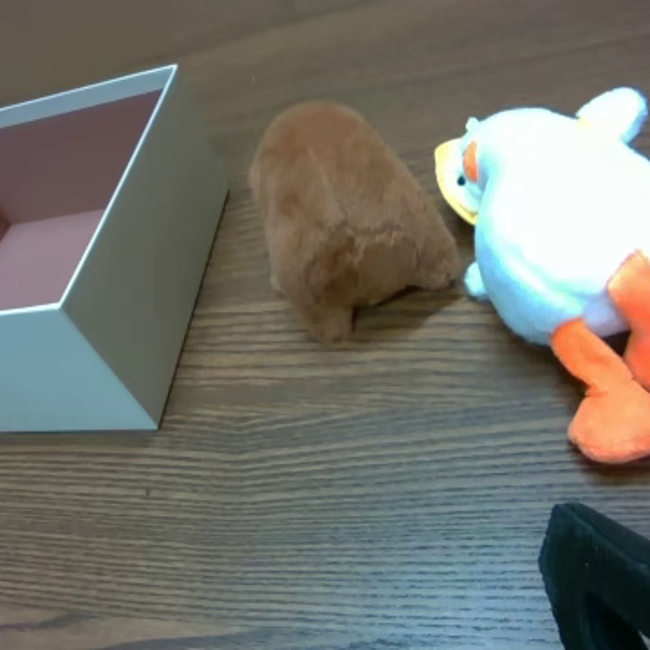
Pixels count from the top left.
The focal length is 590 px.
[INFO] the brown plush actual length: 10.0 centimeters
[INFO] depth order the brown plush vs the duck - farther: The brown plush
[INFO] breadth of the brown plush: 7.1 centimeters
